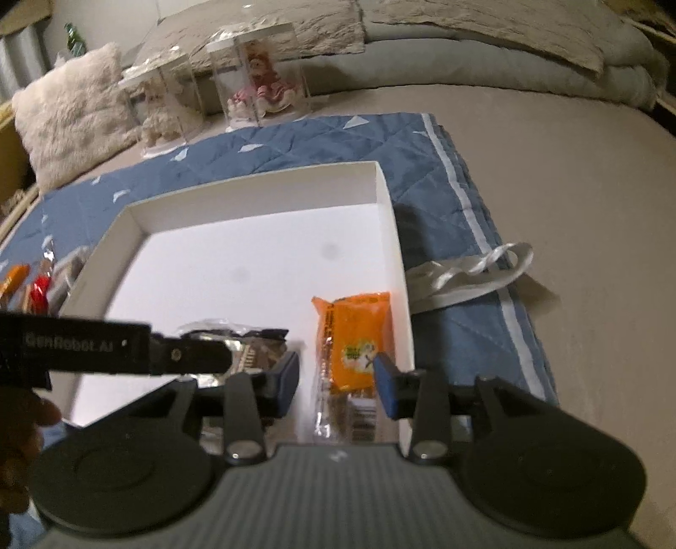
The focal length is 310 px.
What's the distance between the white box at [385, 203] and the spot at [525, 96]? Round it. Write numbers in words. seventy centimetres
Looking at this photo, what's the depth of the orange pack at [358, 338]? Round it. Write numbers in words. nineteen centimetres
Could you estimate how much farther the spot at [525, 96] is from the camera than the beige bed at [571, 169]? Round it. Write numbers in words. twenty-three centimetres
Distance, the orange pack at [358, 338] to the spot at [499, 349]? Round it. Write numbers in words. eleven centimetres
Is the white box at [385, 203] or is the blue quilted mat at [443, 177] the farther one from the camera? the blue quilted mat
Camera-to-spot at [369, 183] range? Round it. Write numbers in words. thirty-one centimetres
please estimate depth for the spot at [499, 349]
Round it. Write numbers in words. twenty centimetres
